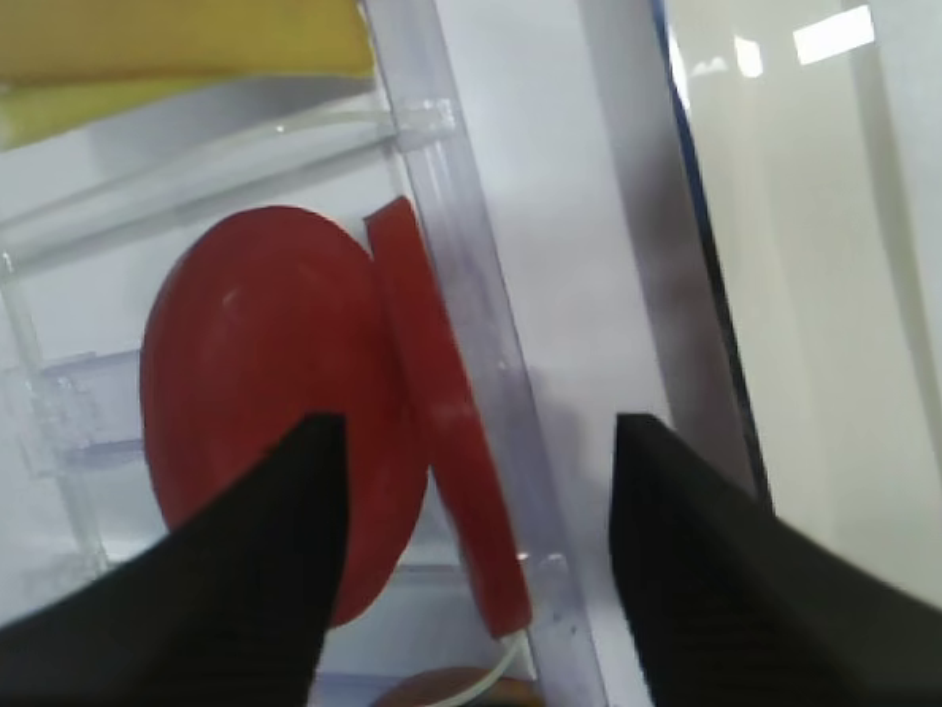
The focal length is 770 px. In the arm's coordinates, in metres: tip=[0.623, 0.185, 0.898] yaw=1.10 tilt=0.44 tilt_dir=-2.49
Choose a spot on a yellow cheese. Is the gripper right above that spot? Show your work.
Yellow cheese: at (57, 13)
Spot straight below the gripper: (596, 356)
Error right in the picture ≈ -0.076 m
Error up in the picture ≈ 0.071 m
Picture right, in the arm's axes = (cos(yaw), sin(yaw)) = (cos(1.10), sin(1.10)) = (0.454, 0.891)
Picture up, in the arm's axes = (-sin(yaw), cos(yaw)) = (-0.891, 0.454)
Move = error right * picture right + error up * picture up = -0.076 * (0.454, 0.891) + 0.071 * (-0.891, 0.454) = (-0.098, -0.035) m
Goal = tip + move = (0.623, 0.185) + (-0.098, -0.035) = (0.525, 0.150) m
Distance to move = sqrt((-0.098)^2 + (-0.035)^2) = 0.104 m
Lined up (within 0.02 m)? 0.104 >= 0.02, so no
